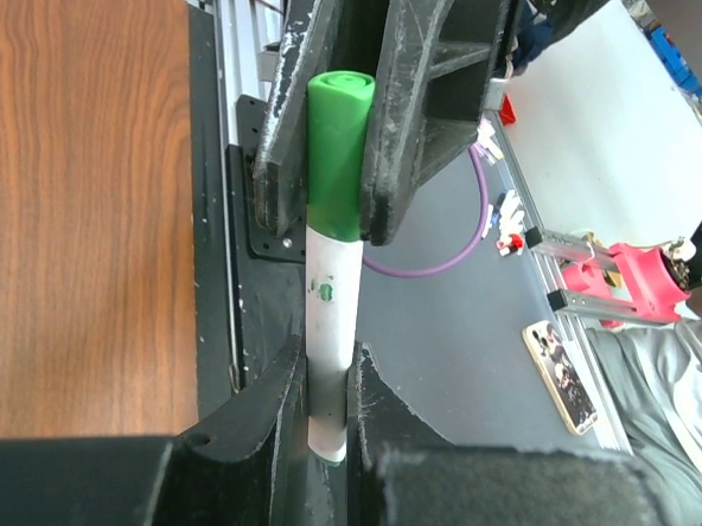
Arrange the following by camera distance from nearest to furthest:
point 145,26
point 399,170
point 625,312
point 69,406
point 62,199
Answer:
1. point 399,170
2. point 69,406
3. point 62,199
4. point 145,26
5. point 625,312

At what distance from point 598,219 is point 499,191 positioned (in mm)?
1801

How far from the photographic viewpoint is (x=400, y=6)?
87 millimetres

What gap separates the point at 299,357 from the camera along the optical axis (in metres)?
0.121

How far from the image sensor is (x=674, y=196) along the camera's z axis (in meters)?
2.059

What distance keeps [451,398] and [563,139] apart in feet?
7.997

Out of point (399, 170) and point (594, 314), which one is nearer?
point (399, 170)

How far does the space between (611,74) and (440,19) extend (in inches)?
110.91

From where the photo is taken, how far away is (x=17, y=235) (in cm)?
31.5

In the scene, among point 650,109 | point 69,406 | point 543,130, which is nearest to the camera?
point 69,406

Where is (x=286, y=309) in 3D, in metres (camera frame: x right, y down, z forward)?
(-0.058, 0.042, 0.416)

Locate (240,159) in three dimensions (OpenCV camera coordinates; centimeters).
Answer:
(-11.1, -10.4, 46.4)

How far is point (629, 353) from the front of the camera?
1055 millimetres

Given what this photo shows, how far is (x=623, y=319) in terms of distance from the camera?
0.828m

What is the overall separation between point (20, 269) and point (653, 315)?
98.0 centimetres

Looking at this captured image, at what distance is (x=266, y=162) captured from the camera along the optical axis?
0.079 meters

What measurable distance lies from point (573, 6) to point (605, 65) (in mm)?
1366

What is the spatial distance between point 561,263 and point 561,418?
1.057 feet

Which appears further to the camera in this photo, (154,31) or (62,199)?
(154,31)

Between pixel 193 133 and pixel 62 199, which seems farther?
pixel 193 133

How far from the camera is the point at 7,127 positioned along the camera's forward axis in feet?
1.135

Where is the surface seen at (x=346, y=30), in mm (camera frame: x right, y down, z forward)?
(-1, -53, 105)

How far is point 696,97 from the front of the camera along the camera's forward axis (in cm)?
205.5
